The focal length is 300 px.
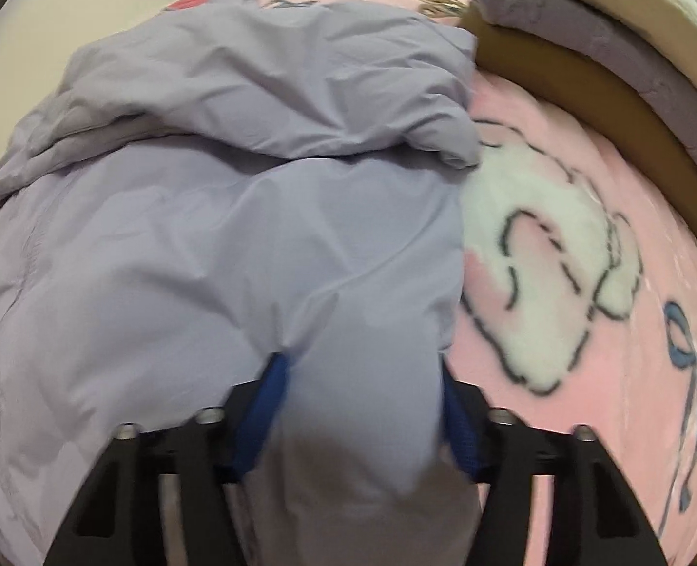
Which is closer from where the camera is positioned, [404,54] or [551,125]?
[404,54]

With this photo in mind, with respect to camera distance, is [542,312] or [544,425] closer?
[544,425]

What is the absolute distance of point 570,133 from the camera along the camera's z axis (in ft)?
0.67

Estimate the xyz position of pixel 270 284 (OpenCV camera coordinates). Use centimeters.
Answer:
(-3.3, 0.1, 12.5)

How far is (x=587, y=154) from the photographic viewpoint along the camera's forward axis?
19.2cm

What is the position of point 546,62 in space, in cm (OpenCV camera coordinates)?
(19.6, -22.4, 19.0)

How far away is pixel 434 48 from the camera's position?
165mm

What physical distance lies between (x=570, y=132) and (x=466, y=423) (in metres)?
0.29

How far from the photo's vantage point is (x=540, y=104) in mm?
223

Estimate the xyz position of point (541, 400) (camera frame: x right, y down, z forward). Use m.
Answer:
(0.091, 0.055, 0.113)

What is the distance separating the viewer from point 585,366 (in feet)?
0.39

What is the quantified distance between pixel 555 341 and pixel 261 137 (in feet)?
0.61

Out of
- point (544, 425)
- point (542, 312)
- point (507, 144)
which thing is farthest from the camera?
point (507, 144)

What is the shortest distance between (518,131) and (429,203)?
13.4 centimetres

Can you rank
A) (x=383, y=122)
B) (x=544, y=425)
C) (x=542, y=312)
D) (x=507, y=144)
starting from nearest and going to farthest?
(x=544, y=425)
(x=542, y=312)
(x=383, y=122)
(x=507, y=144)

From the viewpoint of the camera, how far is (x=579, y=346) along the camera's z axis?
12.2 cm

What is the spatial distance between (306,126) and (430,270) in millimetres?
101

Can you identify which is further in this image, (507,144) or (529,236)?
(507,144)

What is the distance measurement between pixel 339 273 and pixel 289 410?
60mm

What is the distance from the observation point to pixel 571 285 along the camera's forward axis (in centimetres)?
13.6

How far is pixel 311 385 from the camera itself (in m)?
0.11

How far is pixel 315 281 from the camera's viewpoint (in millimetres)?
127

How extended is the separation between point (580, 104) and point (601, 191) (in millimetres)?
126
